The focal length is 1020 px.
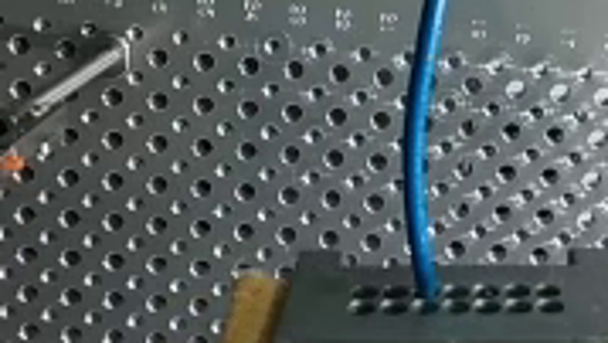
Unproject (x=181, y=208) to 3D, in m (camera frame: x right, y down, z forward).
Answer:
(-0.057, 0.018, 0.496)

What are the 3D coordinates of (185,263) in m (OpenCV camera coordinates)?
(-0.056, 0.044, 0.502)

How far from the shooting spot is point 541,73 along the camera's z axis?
1.485 feet

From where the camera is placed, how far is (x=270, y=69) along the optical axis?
0.466m

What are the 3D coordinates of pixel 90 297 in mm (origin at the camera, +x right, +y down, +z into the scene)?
(-102, 60, 513)

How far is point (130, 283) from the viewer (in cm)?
50.9

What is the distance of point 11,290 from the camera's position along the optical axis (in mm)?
517

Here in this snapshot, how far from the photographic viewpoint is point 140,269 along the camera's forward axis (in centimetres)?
50.5

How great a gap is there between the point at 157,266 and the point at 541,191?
0.188m

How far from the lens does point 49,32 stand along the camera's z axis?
473 mm

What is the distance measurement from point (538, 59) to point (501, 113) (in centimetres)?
3.0

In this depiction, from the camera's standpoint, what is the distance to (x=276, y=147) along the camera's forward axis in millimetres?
478

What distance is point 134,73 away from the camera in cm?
47.7

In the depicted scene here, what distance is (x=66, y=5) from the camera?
18.45 inches

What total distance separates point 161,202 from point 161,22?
85 millimetres

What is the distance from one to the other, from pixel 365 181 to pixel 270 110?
0.180 ft

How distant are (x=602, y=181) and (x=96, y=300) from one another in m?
0.249

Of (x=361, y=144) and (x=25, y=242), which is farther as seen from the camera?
(x=25, y=242)

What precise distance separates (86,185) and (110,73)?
0.186 ft
